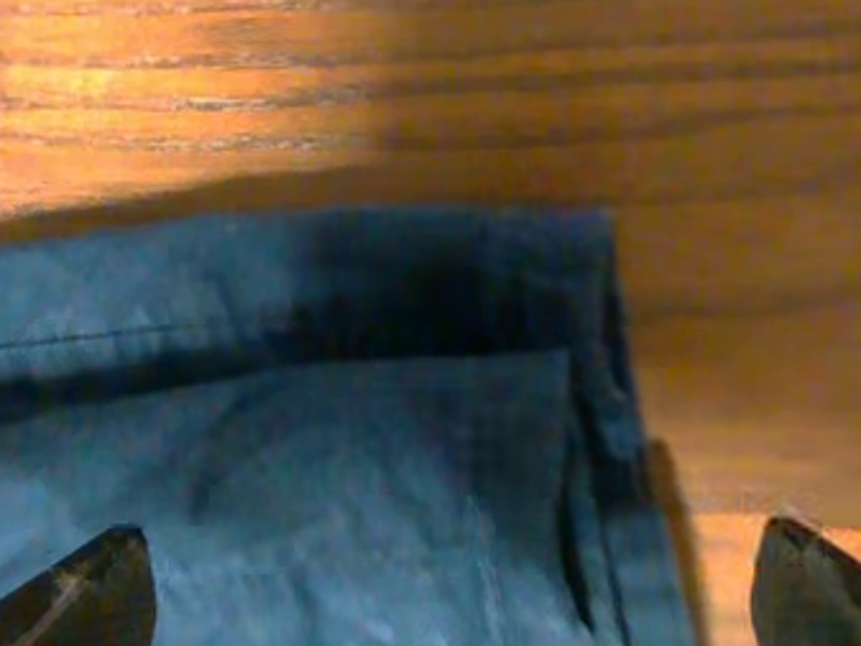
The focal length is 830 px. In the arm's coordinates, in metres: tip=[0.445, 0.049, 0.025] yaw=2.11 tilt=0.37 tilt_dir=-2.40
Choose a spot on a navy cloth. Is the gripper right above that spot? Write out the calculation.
Navy cloth: pixel (315, 391)
Spot straight below the gripper: (462, 505)
Offset right in the picture: about -0.023 m
Offset up in the picture: about 0.016 m
Picture right, in the arm's axes = (cos(yaw), sin(yaw)) = (cos(2.11), sin(2.11)) = (-0.513, 0.858)
Picture up, in the arm's axes = (-sin(yaw), cos(yaw)) = (-0.858, -0.513)
Move = offset right * picture right + offset up * picture up = -0.023 * (-0.513, 0.858) + 0.016 * (-0.858, -0.513) = (-0.002, -0.028) m
New position = tip + move = (0.445, 0.049) + (-0.002, -0.028) = (0.443, 0.021) m
Length of the move = sqrt((-0.002)^2 + (-0.028)^2) = 0.028 m
Lined up (within 0.02 m)? 0.028 >= 0.02, so no
